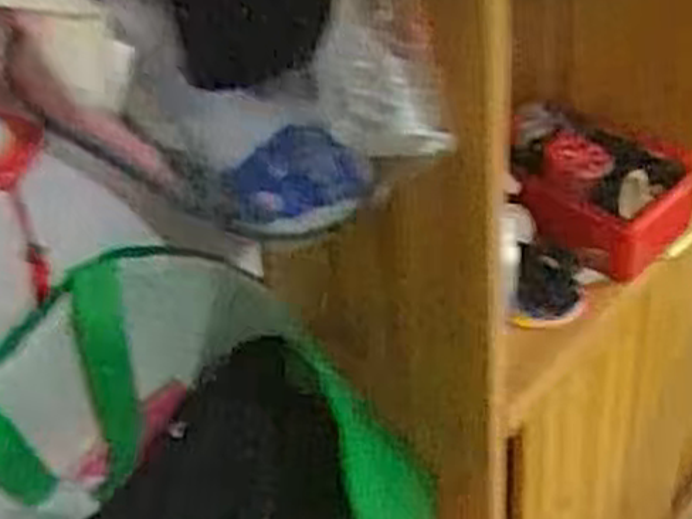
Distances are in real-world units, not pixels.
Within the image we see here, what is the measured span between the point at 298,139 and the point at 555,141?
14.49 inches

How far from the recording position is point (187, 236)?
0.809m

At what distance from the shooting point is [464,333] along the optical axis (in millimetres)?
891

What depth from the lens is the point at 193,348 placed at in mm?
873

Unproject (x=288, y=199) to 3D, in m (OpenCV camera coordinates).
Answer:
(-0.037, -0.042, 0.757)

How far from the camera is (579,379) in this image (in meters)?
0.951

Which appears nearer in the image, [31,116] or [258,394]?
[31,116]

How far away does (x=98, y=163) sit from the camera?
76.8 centimetres

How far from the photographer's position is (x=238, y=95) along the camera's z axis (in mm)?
703

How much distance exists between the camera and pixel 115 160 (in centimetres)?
75.2

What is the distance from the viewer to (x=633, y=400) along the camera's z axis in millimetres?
1119

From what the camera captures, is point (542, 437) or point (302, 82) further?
point (542, 437)

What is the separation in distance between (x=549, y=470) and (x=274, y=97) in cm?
49.8

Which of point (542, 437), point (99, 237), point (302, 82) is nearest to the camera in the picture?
point (302, 82)

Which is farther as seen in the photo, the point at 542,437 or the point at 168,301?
the point at 542,437

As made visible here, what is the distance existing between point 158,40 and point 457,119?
201 millimetres

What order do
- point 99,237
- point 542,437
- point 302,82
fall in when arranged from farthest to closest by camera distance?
point 542,437
point 99,237
point 302,82

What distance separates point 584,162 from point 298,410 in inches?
13.65

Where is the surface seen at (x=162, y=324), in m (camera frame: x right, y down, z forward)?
(-0.134, 0.049, 0.853)

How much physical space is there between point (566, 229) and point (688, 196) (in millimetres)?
117

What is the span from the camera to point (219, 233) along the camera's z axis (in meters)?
0.798

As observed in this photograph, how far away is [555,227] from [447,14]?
1.286 feet

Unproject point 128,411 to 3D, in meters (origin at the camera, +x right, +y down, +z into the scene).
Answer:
(-0.163, 0.118, 0.879)
